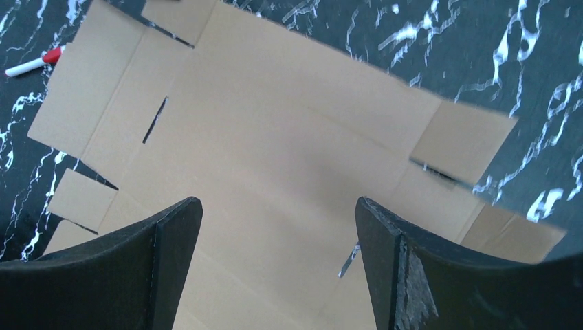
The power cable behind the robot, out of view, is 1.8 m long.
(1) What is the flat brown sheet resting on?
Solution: The cardboard is lying on a dark surface with white marble-like veins.
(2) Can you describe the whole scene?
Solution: A flattened piece of brown cardboard with creases, slots and flaps covers most of a black surface with white veins. A red and white object that looks like a marker lies near the upper left edge. Two dark gripper fingers reach in from the bottom of the view.
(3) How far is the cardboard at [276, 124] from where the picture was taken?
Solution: Approximately 0.294 m.
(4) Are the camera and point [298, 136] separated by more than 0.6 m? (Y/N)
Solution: N
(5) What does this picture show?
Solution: It shows an unfolded cardboard box lying flat on a dark marbled surface, with black gripper fingers at the bottom and a red and white marker-like object at the upper left.
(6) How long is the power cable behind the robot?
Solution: The power cable is 1.8 m long.
